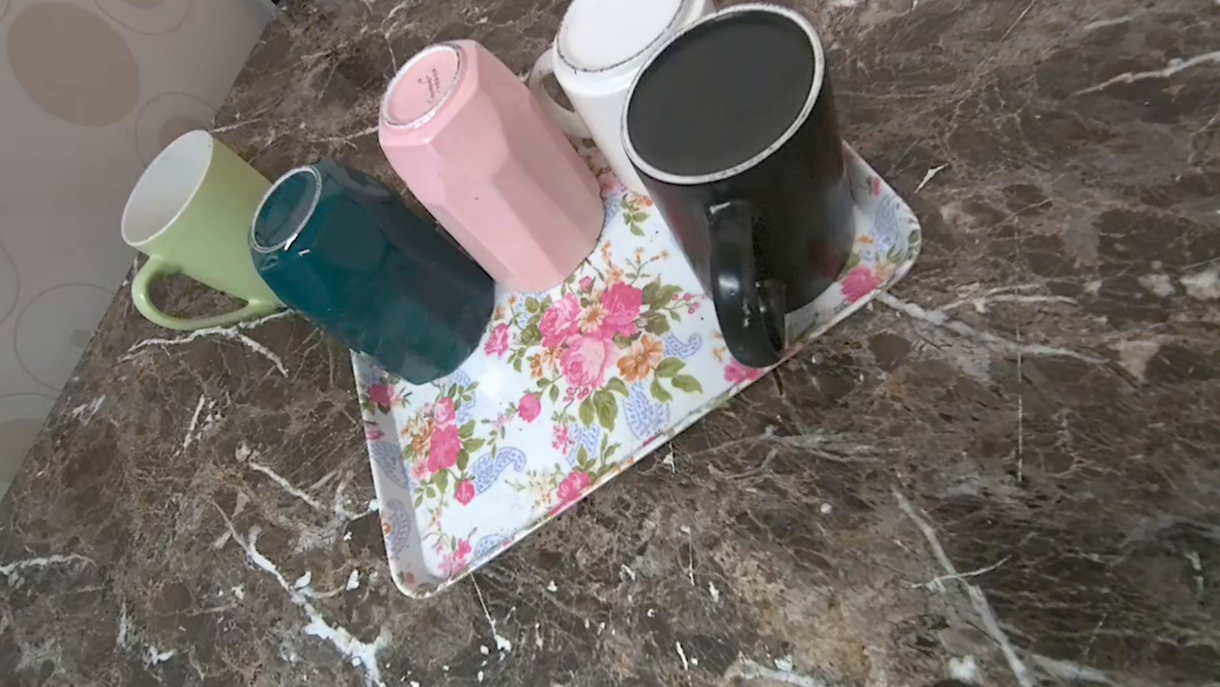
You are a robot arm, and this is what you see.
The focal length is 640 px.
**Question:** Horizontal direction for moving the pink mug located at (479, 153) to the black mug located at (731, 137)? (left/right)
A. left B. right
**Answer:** B.

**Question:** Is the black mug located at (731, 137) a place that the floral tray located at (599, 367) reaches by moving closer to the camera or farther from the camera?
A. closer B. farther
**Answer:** A.

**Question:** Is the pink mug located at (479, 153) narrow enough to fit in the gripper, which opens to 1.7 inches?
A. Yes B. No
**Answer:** B.

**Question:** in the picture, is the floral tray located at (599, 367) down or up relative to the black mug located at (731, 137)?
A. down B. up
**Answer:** A.

